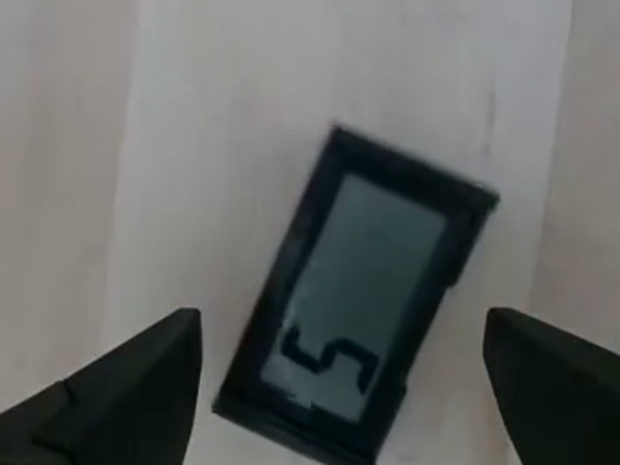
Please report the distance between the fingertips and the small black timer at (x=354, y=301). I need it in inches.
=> 0.2 in.
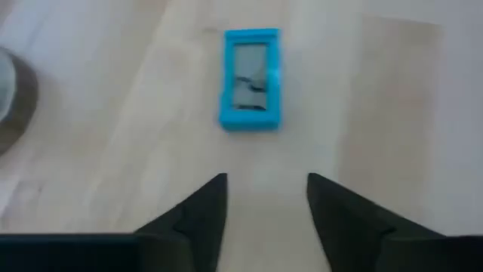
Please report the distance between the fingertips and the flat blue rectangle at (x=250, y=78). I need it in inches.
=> 2.3 in.
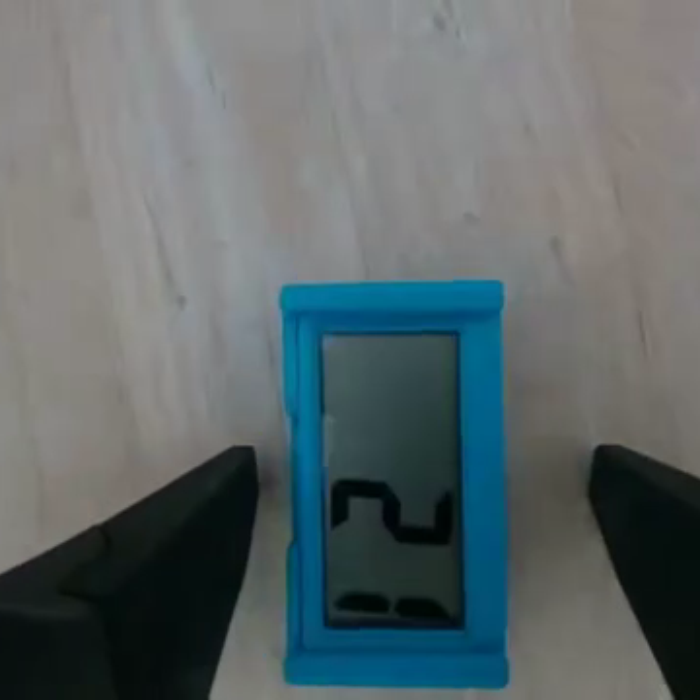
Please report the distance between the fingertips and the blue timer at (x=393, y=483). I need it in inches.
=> 0.7 in.
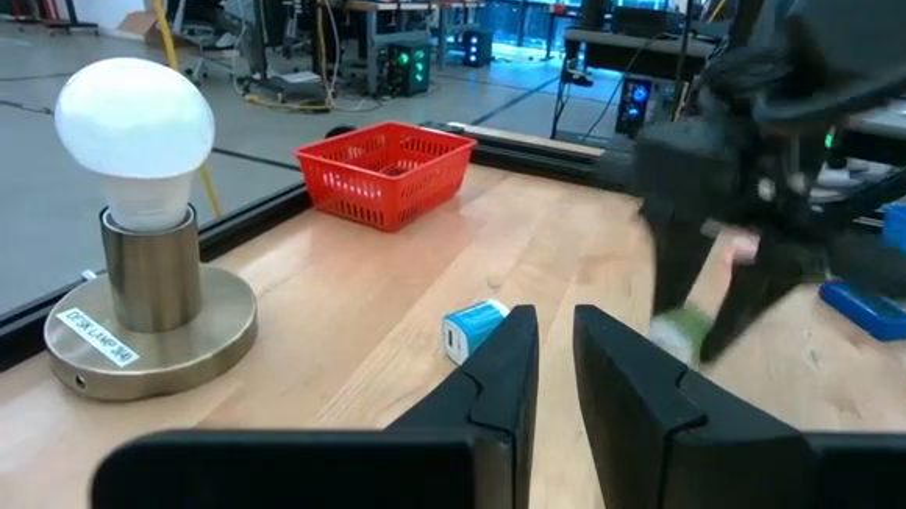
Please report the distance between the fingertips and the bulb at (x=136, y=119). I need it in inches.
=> 8.0 in.
